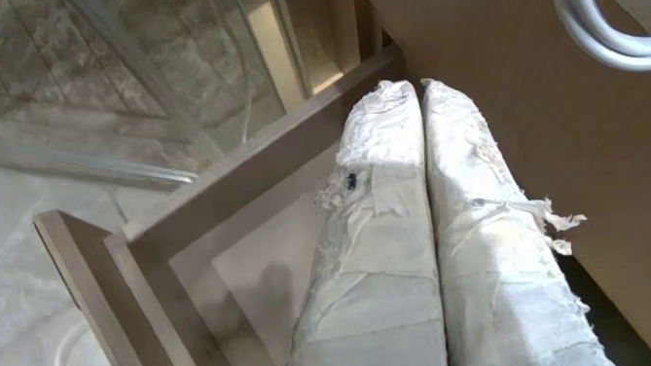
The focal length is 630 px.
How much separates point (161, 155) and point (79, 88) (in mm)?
211

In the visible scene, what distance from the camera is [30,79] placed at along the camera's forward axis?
1148mm

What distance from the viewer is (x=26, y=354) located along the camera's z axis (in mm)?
1025

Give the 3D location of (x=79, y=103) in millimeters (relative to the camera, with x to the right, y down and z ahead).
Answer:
(-433, -142, 1125)

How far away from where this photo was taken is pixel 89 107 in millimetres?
1120

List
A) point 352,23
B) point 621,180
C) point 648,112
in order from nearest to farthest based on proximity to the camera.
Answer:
point 648,112 < point 621,180 < point 352,23

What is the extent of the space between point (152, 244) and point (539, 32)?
0.505 metres

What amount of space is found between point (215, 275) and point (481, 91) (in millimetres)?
428

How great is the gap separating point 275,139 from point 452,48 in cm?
26.5

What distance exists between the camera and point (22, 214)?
3.587ft

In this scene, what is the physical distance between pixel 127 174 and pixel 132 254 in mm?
420

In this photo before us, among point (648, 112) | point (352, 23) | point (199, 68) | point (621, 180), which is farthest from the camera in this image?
point (199, 68)

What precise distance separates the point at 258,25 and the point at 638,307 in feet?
1.571

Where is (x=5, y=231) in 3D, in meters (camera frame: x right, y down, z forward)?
(-0.534, 0.078, 1.088)

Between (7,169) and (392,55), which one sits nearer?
(392,55)

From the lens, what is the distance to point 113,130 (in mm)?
1105

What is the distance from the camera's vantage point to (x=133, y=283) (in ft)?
2.161

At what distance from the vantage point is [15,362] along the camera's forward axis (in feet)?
3.361

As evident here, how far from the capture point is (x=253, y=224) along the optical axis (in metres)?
0.773

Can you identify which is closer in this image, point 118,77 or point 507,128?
point 507,128

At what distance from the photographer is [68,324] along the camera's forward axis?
1.033 meters

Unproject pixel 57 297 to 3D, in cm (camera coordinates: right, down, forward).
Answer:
(-42.8, 18.1, 104.7)

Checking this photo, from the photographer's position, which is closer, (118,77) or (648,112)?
(648,112)
